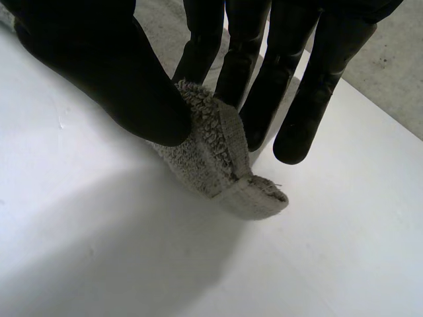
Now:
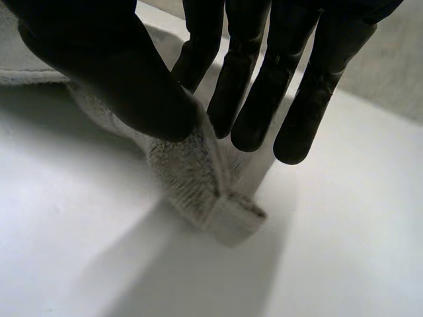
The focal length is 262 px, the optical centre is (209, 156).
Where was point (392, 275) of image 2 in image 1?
out of view
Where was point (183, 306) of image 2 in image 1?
out of view
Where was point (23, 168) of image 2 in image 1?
[65, 184]
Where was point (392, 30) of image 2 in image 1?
out of view
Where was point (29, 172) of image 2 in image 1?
[71, 190]
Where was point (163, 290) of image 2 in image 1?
out of view
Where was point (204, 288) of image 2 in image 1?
out of view
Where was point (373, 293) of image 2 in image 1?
out of view
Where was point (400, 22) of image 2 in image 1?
out of view
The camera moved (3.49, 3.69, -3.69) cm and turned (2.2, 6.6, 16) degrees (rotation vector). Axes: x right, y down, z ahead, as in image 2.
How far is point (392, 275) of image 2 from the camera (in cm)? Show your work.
In image 1: out of view, so can't triangulate
Depth by eye: about 20.0 cm
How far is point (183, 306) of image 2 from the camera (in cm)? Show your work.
In image 1: out of view, so can't triangulate
Depth by eye: about 13.7 cm
